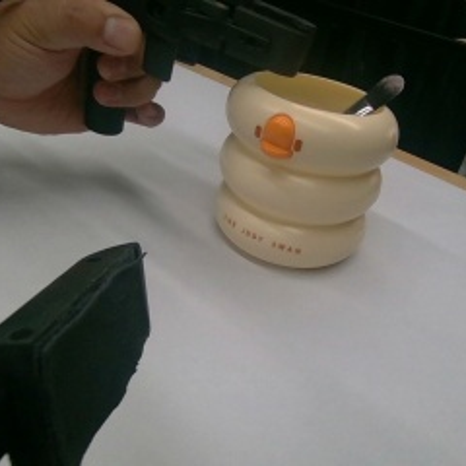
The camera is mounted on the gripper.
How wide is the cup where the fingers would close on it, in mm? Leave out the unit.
95
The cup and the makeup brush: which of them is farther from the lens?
makeup brush
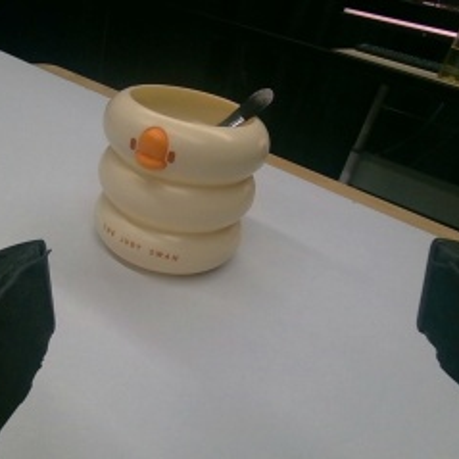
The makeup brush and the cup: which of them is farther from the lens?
makeup brush
